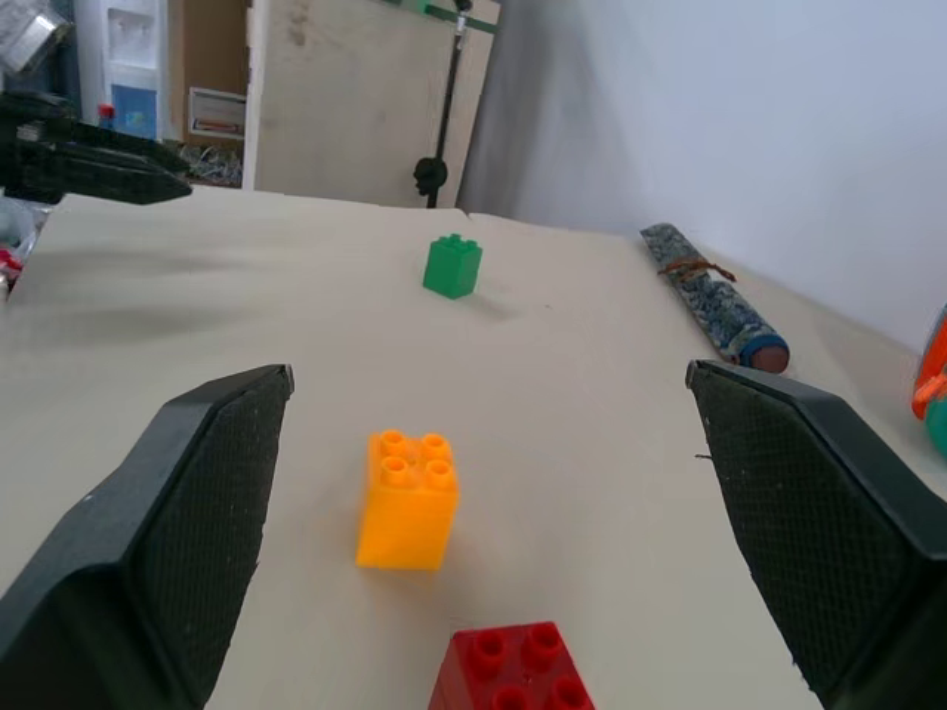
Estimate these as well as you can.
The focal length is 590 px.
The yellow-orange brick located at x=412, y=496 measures 3.2 cm across.
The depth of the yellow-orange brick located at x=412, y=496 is 20.5 cm.
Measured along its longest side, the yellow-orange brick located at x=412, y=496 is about 4.9 cm.
